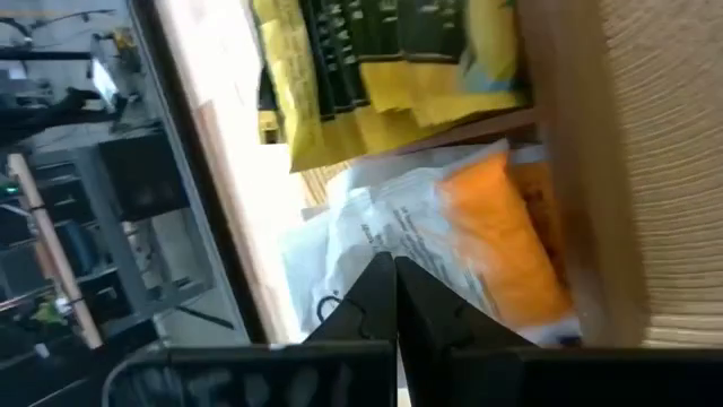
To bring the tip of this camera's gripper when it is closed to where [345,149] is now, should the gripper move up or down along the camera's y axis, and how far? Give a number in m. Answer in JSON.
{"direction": "up", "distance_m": 0.035}

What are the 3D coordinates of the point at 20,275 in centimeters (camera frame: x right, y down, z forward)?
(-266.0, 52.9, 280.3)

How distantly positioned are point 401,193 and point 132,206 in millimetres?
2526

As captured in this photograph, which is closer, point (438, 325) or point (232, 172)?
point (438, 325)

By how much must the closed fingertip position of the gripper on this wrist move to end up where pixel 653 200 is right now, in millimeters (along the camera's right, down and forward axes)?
(90, -21, 15)

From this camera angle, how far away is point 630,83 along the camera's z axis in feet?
0.391

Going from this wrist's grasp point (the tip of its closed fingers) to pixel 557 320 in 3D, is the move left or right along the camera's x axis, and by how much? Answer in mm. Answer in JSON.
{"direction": "right", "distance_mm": 49}

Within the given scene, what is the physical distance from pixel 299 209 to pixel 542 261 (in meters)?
0.193

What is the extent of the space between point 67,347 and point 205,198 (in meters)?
2.815

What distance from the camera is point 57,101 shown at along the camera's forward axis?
278.6 centimetres

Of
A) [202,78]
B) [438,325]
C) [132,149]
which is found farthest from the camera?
[132,149]

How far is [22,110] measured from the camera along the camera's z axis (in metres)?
2.535

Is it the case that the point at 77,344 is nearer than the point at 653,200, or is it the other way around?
the point at 653,200

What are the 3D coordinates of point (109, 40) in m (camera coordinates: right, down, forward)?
(-1.786, -1.164, 2.526)

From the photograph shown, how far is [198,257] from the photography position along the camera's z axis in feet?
9.460

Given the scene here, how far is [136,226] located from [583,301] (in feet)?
10.306

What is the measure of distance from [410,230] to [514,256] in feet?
0.105

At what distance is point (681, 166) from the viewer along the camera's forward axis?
11.7 cm

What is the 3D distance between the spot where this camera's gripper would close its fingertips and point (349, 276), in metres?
0.018

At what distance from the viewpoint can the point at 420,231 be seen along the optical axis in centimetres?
11.1

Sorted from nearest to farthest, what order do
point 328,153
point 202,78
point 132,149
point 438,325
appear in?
1. point 438,325
2. point 328,153
3. point 202,78
4. point 132,149

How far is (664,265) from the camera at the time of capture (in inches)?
5.06

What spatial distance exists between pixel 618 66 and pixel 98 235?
291.8 centimetres

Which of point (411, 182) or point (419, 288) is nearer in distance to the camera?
point (419, 288)

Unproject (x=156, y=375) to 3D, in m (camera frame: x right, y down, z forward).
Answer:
(-0.020, 0.017, 0.035)

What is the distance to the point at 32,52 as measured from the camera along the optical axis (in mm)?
2653

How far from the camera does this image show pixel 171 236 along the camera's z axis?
2841 millimetres
